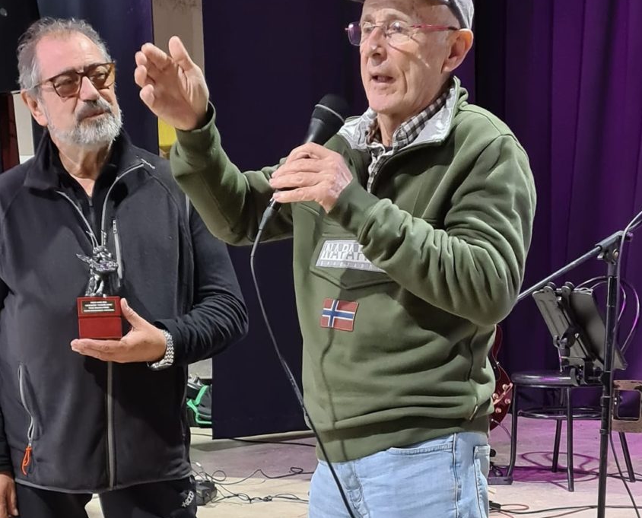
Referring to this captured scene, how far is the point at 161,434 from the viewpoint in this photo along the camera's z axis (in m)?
2.00

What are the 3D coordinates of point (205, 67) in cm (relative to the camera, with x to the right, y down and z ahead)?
(-59, -98, 533)

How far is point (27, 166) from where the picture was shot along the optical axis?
2.06 meters

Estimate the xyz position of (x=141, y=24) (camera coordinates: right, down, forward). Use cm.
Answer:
(-60, -78, 345)

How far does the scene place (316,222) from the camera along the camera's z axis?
59.0 inches

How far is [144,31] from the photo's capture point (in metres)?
3.46

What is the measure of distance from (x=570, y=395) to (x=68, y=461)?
10.1ft

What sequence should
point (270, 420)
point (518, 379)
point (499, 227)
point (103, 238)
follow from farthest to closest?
point (270, 420) → point (518, 379) → point (103, 238) → point (499, 227)

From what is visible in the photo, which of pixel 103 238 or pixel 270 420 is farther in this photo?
pixel 270 420

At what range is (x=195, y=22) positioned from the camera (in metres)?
7.14

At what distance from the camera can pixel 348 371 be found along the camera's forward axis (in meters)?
1.42

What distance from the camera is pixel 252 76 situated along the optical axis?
17.8ft

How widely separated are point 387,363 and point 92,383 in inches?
30.6

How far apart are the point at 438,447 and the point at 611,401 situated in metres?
1.88

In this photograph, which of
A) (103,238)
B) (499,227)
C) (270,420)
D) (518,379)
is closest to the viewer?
(499,227)

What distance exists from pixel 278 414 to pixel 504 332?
5.87 ft

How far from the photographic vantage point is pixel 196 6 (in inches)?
281

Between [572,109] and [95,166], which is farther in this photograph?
[572,109]

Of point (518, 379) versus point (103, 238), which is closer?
point (103, 238)

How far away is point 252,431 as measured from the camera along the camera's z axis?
557cm

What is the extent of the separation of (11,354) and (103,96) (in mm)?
541

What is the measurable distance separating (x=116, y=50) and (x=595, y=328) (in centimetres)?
205

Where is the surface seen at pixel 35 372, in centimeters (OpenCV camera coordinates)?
(-55, 22, 198)
